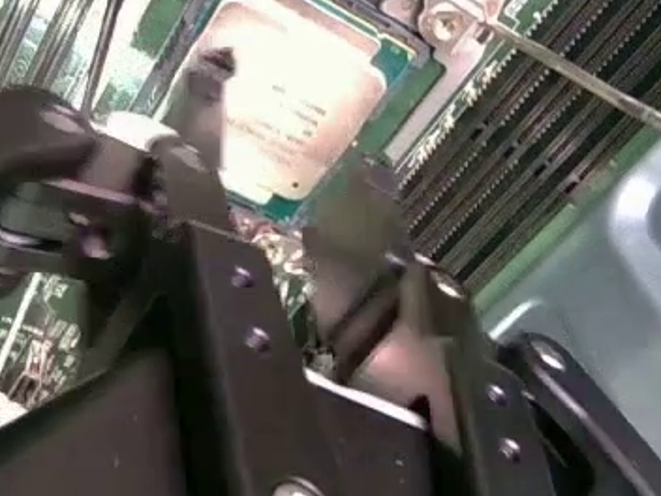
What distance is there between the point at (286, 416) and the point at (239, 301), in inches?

Around 0.6in.

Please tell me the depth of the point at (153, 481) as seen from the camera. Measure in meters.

Around 0.067m.

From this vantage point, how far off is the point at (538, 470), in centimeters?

Around 9.2cm.

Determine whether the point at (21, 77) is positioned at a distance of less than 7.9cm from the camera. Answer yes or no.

No.

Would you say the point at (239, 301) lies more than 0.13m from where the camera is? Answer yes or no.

No.

